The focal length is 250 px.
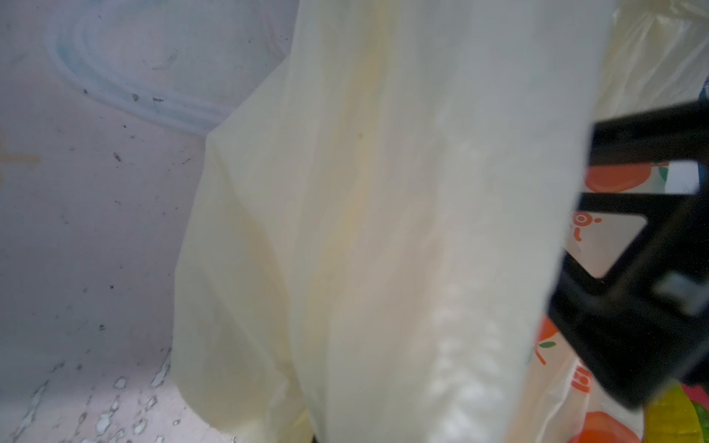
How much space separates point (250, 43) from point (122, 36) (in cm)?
6.0

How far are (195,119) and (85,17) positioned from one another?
59mm

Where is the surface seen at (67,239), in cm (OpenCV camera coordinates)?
(-12.5, 0.4, 10.9)

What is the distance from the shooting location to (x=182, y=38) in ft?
0.430

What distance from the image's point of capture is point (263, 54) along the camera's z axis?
14.6cm

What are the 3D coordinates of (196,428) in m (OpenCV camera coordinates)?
(-0.077, 0.094, 0.125)

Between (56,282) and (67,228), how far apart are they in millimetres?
22

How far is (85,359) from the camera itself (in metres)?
0.109

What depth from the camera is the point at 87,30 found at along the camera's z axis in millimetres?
117

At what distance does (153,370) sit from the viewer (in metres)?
0.119

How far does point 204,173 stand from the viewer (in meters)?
0.132

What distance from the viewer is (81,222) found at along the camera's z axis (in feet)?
0.365

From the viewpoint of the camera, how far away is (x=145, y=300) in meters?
0.119

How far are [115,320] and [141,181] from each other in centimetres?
6.2

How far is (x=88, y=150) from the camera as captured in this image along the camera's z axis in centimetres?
11.4

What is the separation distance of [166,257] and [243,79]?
9.9 centimetres

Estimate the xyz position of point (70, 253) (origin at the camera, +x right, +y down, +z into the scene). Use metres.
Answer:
(-0.123, 0.010, 0.109)

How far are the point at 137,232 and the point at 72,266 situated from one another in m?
0.027
